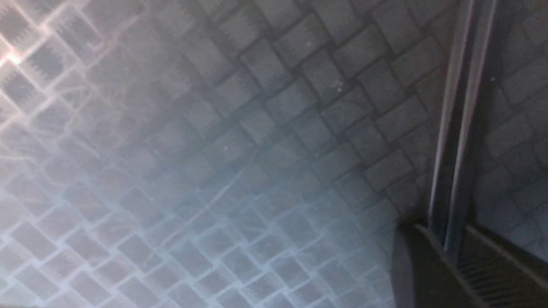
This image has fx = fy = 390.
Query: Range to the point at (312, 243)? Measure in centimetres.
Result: 11.4 cm
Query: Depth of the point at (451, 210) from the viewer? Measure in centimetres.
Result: 11.2 cm
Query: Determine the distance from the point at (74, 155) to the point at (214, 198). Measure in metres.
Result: 0.037 m
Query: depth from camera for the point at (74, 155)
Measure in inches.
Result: 4.0 in
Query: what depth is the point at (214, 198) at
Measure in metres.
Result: 0.107 m
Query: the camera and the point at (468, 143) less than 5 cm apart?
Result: nope
